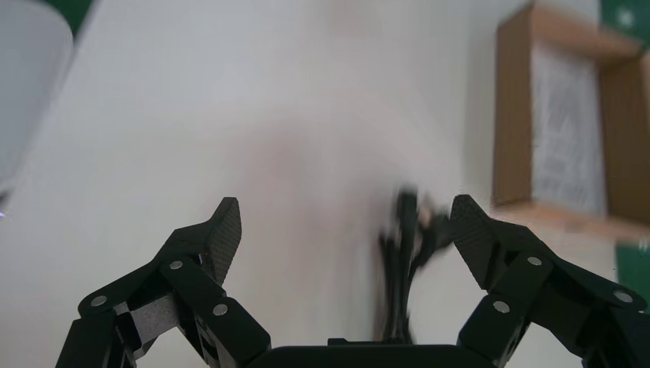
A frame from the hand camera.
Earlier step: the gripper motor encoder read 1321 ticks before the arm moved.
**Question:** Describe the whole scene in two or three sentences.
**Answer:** A black two-fingered gripper reaches over a pale, slightly glossy surface, with a blurry bundle of dark, thin items between its fingers. An open brown box sits at the upper right, and part of a rounded grey object shows at the upper left. Bits of green are visible at the edges of the picture.

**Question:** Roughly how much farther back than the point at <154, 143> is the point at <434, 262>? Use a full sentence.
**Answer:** Along the optical axis, the point at <434, 262> is offset behind the point at <154, 143> by 0.067 m.

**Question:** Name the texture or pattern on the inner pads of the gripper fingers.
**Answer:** Fine textured ridges

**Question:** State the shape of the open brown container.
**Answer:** It is rectangular.

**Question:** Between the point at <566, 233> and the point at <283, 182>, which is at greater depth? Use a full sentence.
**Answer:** Comparing how far the point at <566, 233> and the point at <283, 182> are from the camera, the farther is the point at <566, 233>.

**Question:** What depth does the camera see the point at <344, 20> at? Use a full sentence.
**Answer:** In this image, the depth of the point at <344, 20> is roughly 0.316 m.

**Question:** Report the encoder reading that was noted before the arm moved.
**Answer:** The encoder read 1321 ticks.

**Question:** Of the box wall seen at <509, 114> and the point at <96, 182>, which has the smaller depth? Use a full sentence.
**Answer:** For the box wall seen at <509, 114> versus the point at <96, 182>, closer to the camera is the point at <96, 182>.

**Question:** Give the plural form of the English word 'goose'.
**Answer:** The plural of 'goose' is 'geese'.

